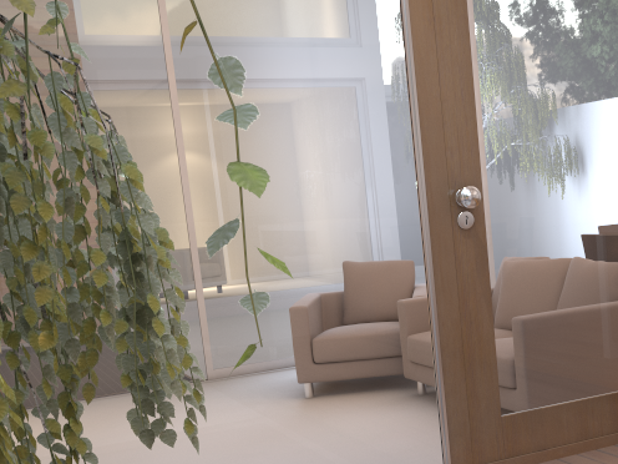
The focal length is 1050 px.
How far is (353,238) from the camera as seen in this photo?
138 inches

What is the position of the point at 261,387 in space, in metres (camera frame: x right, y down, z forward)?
(-0.14, 0.48, 3.43)

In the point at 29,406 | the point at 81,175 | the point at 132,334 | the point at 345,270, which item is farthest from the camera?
the point at 345,270

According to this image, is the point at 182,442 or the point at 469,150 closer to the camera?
the point at 182,442

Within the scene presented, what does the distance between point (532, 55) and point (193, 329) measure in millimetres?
1434

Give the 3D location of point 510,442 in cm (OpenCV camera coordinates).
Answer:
(68, 73, 366)

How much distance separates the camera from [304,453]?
3461 mm

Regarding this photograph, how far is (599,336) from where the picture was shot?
3775 mm

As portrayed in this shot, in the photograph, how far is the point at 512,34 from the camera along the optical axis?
3.67 m

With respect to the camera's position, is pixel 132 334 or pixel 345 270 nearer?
pixel 132 334

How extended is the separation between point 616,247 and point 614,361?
43cm

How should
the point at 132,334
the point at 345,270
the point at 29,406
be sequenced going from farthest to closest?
the point at 345,270 → the point at 29,406 → the point at 132,334

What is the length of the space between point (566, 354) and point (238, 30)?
152 cm

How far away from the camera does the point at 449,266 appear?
11.8 feet

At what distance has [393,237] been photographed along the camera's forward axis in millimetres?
3545

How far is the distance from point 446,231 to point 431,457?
77cm

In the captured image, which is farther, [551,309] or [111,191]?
[551,309]

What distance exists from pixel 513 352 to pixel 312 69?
115 centimetres

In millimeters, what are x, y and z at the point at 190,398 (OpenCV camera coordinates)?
(-142, 213, 1439)

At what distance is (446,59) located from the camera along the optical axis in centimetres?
359

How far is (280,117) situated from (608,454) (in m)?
1.61

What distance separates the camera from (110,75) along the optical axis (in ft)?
10.9

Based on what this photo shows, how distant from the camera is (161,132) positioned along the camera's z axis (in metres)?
3.35
